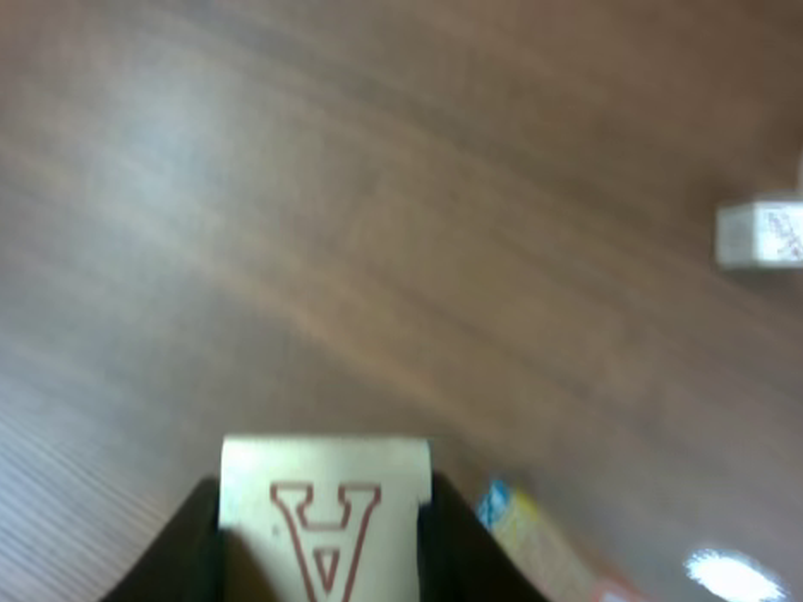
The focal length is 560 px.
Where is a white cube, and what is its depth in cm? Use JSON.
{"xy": [767, 228], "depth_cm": 28.3}
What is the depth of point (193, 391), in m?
0.314
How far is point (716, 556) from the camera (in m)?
0.314
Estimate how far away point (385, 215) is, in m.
0.313
